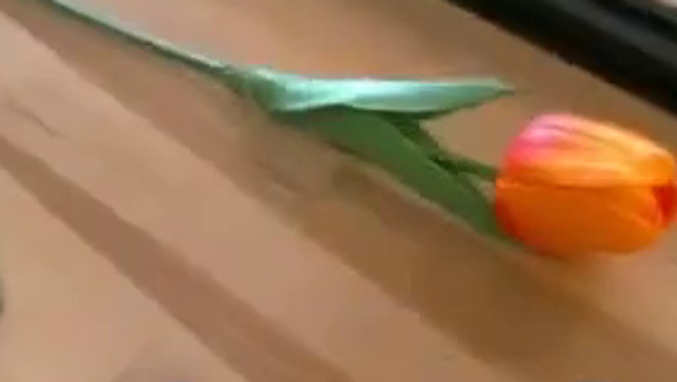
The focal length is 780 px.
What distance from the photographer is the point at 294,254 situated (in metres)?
0.23

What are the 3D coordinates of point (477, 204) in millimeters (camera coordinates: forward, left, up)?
(223, -40, -4)

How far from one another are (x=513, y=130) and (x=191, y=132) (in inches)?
4.10

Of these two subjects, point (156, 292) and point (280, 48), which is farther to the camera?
point (280, 48)

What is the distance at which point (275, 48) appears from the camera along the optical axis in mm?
274

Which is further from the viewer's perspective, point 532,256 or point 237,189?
point 237,189

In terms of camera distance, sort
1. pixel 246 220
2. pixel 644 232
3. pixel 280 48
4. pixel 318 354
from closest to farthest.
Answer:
pixel 644 232, pixel 318 354, pixel 246 220, pixel 280 48

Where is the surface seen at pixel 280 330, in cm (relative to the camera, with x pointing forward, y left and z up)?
(21.8, 1.7, -4.0)

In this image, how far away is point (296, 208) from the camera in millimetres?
239

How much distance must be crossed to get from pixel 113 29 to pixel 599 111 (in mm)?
172

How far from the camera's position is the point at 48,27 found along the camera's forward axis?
0.966 ft

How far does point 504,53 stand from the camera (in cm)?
25.9

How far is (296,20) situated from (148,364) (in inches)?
5.17

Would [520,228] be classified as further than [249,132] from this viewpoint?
No

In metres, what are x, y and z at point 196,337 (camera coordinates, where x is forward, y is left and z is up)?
(0.220, 0.041, -0.043)

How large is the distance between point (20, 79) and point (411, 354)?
175 mm

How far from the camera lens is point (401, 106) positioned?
0.23 m

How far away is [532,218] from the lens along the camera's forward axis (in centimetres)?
20.3

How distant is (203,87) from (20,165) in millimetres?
68

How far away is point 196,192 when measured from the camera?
247 mm

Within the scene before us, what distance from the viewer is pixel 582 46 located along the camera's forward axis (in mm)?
252

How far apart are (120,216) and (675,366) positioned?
169mm

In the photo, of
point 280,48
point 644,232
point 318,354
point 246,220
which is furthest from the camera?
point 280,48
